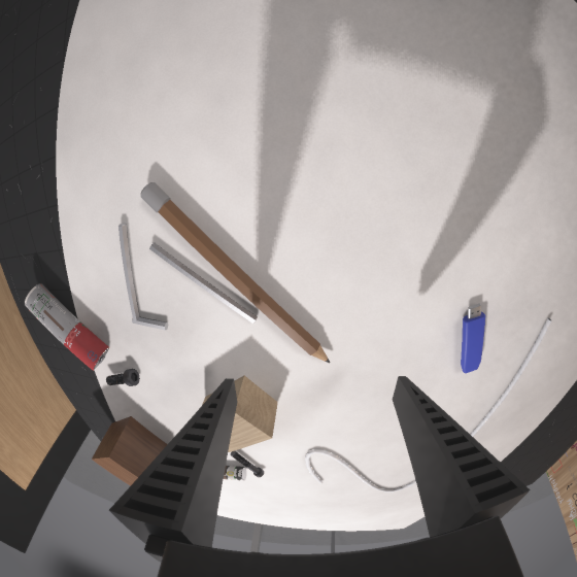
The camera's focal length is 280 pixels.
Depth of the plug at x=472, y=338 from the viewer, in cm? 13.1 cm
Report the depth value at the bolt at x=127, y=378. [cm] 16.4 cm
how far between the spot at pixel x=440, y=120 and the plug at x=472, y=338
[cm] 11.2 cm
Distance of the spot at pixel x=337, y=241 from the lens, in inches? 4.7 in
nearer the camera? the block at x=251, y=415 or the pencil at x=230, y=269 the pencil
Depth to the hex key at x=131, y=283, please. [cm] 13.7 cm
